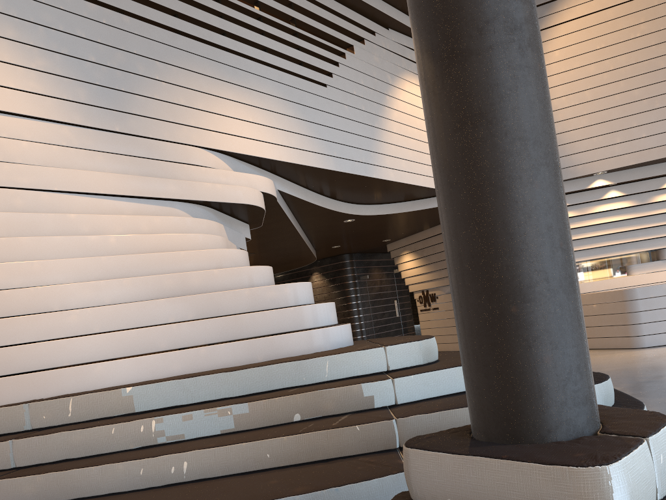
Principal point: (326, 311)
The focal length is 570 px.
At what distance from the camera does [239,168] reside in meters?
5.86

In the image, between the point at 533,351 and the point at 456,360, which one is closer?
the point at 533,351

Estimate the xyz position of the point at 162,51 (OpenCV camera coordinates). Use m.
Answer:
(-1.46, -2.32, 5.11)

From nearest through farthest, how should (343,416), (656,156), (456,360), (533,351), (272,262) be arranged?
(533,351) → (343,416) → (456,360) → (656,156) → (272,262)

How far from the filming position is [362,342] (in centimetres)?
442

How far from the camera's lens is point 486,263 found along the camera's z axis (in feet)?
5.36

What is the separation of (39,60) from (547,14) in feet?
25.0

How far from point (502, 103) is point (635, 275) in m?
9.16

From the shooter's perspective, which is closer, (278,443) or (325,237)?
(278,443)

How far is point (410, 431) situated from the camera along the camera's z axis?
312 centimetres

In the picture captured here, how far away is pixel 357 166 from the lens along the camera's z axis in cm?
731

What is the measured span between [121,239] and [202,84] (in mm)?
2021

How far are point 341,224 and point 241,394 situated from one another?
267 inches

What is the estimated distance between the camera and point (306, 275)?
15.6 meters

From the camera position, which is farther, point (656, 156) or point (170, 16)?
point (656, 156)

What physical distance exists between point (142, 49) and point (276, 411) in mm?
3492

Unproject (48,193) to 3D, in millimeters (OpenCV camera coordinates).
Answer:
(-1998, -851, 4123)

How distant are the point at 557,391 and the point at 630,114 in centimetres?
841

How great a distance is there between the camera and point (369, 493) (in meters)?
2.67

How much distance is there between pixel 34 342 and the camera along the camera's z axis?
155 inches

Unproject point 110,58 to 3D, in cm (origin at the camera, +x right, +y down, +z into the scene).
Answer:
(-176, -206, 468)

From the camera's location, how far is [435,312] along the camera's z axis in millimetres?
13124

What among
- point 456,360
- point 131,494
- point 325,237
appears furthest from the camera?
point 325,237
